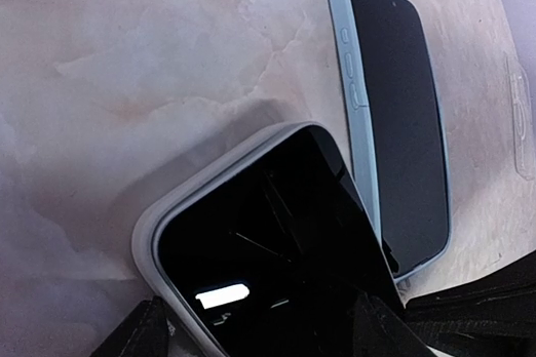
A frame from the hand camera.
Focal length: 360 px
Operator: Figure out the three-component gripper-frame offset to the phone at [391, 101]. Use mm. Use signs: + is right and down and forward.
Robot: (65, -31, 93)
